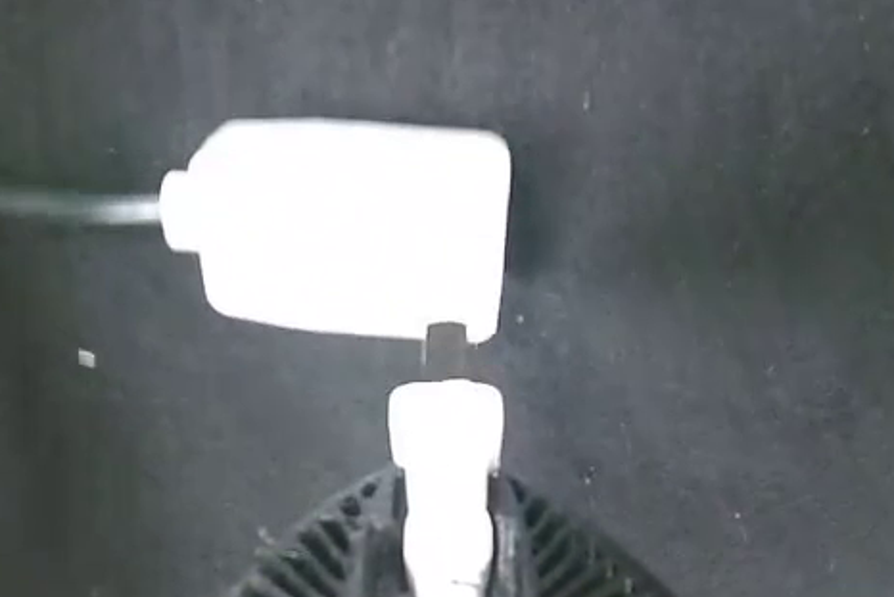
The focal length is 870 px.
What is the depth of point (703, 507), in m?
0.19
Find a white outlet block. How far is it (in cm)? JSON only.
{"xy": [346, 223], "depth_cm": 13.8}
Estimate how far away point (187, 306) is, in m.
0.17
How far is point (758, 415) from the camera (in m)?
0.17
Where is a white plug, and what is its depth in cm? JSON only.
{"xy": [447, 442], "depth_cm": 12.3}
